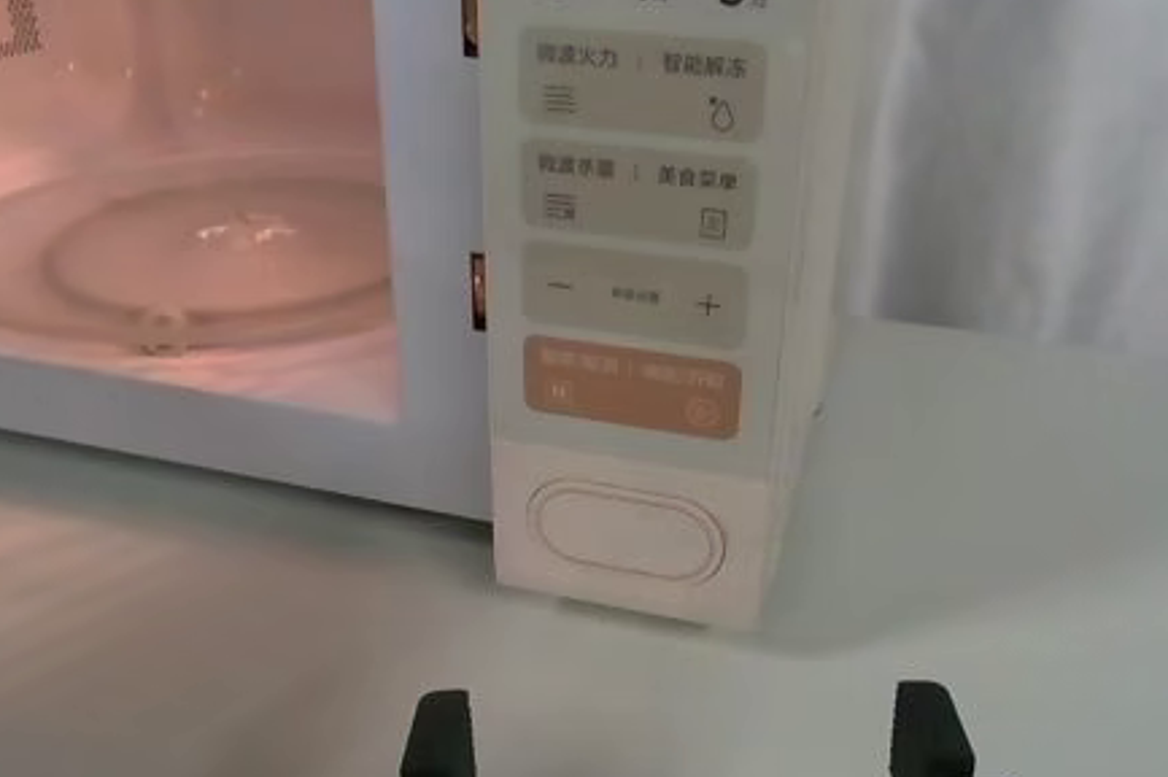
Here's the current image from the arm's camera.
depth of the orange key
283 millimeters
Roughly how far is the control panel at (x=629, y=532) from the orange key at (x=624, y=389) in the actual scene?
46 millimeters
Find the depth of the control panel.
303 millimeters
